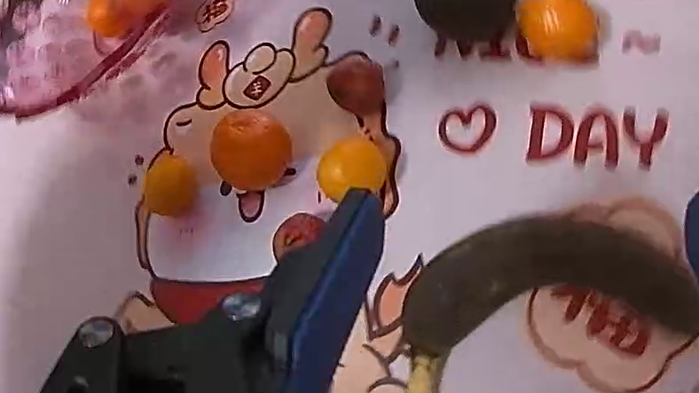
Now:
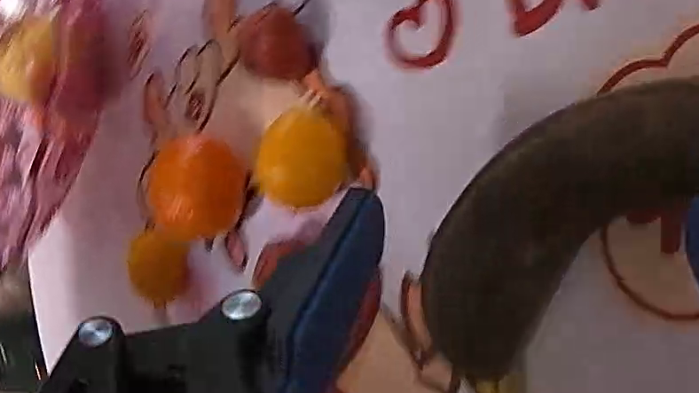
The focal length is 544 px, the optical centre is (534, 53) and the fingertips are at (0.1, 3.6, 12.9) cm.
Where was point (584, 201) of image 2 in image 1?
[540, 268]
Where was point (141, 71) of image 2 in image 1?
[212, 32]
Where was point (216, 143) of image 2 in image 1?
[283, 130]
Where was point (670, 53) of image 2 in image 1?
[612, 211]
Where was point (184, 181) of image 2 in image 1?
[244, 144]
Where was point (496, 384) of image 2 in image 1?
[431, 361]
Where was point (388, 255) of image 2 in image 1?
[383, 262]
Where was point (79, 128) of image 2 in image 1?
[138, 45]
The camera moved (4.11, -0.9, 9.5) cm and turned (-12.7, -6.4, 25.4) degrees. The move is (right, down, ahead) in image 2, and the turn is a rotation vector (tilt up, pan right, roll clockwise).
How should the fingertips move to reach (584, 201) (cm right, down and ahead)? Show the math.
Same point in image 1: (540, 268)
Lens distortion: too large to triangulate
Depth ≈ 12.7 cm
Right of the camera = (x - centre x) · depth / focal length = (584 - 534) · 12.7 / 544 = 1.2 cm
Down from the camera = (y - centre y) · depth / focal length = (201 - 53) · 12.7 / 544 = 3.5 cm
From the fingertips = (right, down, depth) - fingertips = (1.2, 3.5, 12.7) - (0.1, 3.6, 12.9) = (1.1, -0.1, -0.2) cm
Between the fingers? yes
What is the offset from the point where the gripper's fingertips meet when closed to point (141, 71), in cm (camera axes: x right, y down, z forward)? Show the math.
Same point in image 1: (212, 32)
Lens distortion: too large to triangulate
Depth ≈ 25.8 cm
Right of the camera ≈ -23.0 cm
Down from the camera ≈ 1.0 cm
From the fingertips = (right, down, depth) - fingertips = (-23.0, 1.0, 25.8) - (0.1, 3.6, 12.9) = (-23.1, -2.6, 12.9) cm
Between the fingers? no
